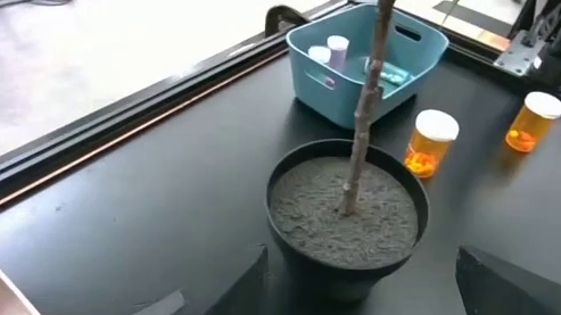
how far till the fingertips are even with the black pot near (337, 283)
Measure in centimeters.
12.5 cm.
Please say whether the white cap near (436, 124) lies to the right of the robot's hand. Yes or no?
Yes.
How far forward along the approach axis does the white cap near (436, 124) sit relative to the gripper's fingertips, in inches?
11.7 in.
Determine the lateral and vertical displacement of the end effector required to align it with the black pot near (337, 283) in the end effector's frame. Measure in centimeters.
0.7 cm to the left, 9.1 cm down.
